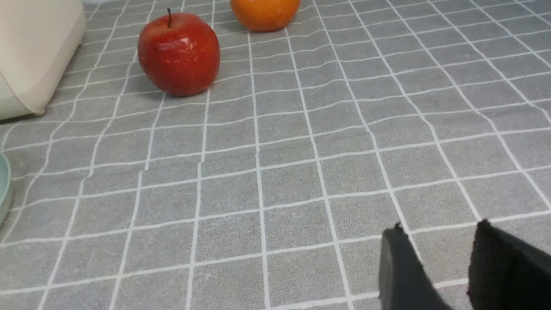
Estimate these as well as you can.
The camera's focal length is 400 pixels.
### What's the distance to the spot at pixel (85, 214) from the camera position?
The depth is 0.313 meters.

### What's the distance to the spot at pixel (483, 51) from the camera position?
The depth is 0.412 meters.

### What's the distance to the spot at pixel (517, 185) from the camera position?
The depth is 0.275 meters.

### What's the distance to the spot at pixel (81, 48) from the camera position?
The depth is 0.554 meters.

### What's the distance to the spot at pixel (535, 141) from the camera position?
The depth is 0.304 meters.

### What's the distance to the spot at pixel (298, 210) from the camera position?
The depth is 0.288 meters.

